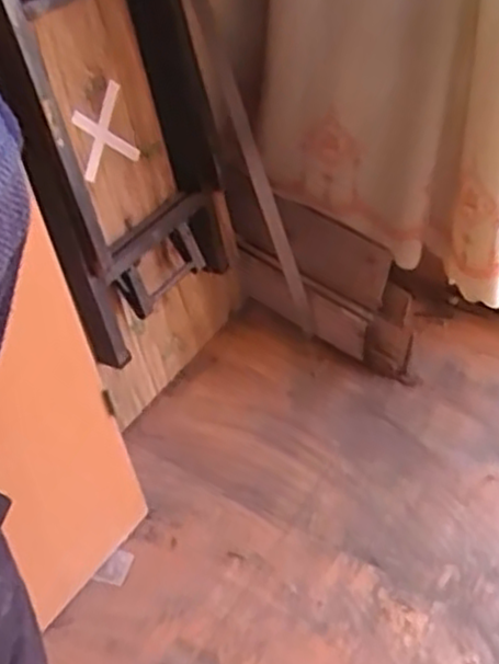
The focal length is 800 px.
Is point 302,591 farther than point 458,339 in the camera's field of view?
No

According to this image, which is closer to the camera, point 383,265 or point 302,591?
point 302,591

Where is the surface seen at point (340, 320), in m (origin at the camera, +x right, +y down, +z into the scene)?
(0.192, -0.025, 1.692)

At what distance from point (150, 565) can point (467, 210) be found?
32.89 inches

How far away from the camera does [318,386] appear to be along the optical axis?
168.3 centimetres

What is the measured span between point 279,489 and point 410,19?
0.865 metres

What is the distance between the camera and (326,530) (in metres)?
1.454

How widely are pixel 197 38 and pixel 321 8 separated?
0.226m

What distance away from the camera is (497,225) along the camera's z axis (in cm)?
136.5

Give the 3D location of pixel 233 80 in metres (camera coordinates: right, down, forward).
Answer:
(-0.030, -0.466, 1.457)

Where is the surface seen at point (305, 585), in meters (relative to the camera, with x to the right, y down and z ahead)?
(0.094, 0.426, 1.375)

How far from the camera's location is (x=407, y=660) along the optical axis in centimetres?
128.2

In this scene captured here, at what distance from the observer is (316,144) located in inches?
62.48

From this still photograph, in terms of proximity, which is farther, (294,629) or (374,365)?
(374,365)

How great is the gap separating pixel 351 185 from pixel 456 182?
0.259m

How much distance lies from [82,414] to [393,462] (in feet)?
2.045

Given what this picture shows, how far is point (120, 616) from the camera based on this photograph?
4.436ft

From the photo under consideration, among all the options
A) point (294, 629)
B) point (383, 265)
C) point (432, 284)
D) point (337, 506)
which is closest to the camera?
point (294, 629)

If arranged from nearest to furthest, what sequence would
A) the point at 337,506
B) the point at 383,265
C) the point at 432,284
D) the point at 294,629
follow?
the point at 294,629, the point at 337,506, the point at 383,265, the point at 432,284

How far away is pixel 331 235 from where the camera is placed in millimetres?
1696

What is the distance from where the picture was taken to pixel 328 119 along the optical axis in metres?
1.536

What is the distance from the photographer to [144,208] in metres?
1.536

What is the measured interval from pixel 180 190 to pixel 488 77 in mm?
629
